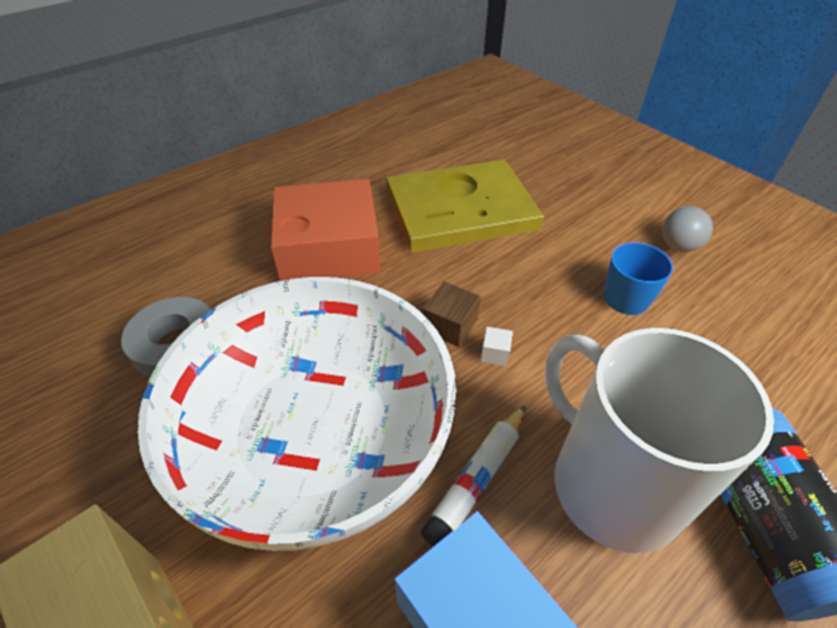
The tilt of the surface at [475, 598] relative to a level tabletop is 0 deg.
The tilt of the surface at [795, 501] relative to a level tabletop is 23 deg.
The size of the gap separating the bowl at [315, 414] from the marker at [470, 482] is 2.1 centimeters.
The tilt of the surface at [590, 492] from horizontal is 90 deg.
